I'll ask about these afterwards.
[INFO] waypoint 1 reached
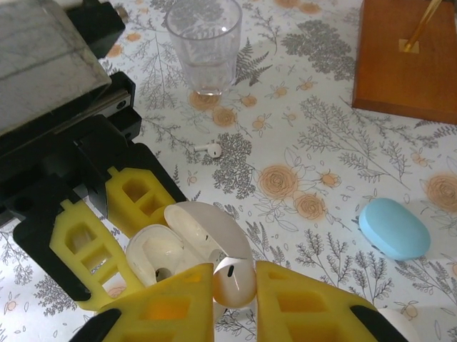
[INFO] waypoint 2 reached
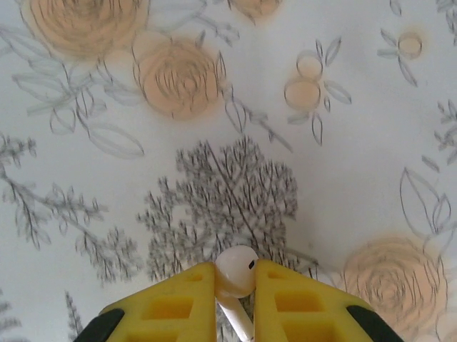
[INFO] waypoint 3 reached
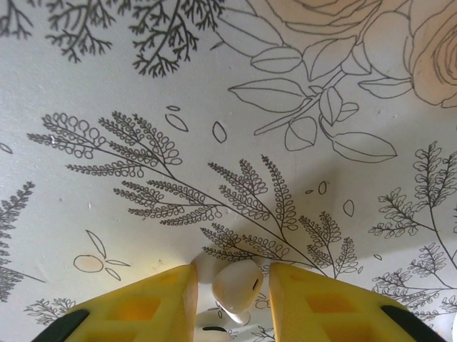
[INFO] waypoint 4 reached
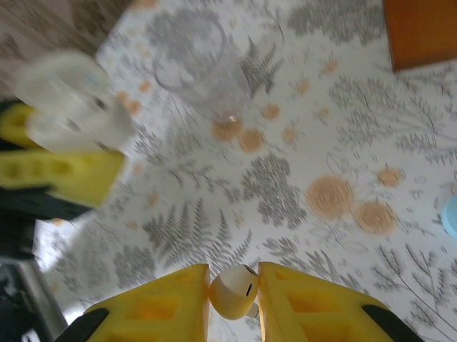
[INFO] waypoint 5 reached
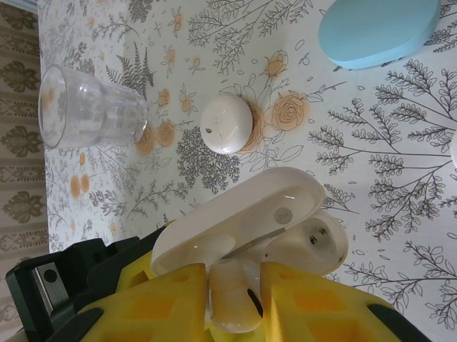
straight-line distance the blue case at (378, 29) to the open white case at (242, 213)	0.130 m
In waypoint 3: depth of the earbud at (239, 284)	0.088 m
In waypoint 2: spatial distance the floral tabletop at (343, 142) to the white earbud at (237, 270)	0.057 m
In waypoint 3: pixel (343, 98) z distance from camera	0.067 m
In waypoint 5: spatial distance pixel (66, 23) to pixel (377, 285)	0.579 m
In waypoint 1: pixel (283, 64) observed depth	0.380 m
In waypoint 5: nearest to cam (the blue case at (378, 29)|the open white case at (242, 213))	the open white case
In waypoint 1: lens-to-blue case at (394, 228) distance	0.241 m
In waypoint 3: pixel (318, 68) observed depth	0.062 m
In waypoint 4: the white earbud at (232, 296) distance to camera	0.081 m
